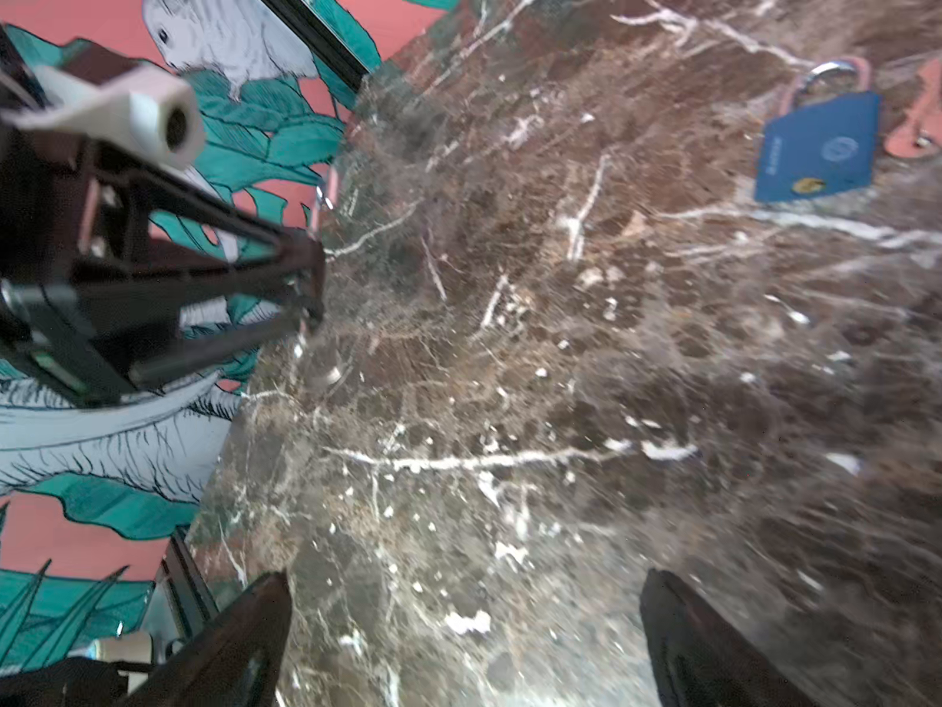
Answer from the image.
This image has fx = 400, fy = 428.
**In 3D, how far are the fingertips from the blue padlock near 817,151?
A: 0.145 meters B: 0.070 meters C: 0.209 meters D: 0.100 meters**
C

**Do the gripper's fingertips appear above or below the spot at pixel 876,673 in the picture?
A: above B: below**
A

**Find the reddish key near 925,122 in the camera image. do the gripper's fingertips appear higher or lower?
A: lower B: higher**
A

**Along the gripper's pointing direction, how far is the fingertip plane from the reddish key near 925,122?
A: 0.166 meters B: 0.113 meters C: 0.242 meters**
B

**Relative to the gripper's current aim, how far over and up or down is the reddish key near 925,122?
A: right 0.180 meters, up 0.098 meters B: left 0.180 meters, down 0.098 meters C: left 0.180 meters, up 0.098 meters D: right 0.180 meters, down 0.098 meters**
A

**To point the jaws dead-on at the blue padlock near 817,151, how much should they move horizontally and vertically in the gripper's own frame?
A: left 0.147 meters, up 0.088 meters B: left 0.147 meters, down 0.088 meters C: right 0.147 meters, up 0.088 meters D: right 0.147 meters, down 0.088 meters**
C

